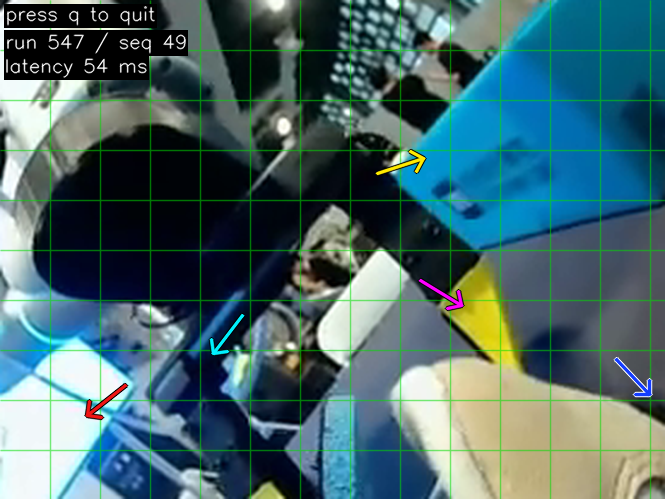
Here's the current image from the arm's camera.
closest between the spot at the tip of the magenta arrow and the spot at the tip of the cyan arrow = The spot at the tip of the magenta arrow
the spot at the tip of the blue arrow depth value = 18.5 centimetres
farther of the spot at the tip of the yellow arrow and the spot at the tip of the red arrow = The spot at the tip of the red arrow
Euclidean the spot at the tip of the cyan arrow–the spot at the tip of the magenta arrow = 10.1 centimetres
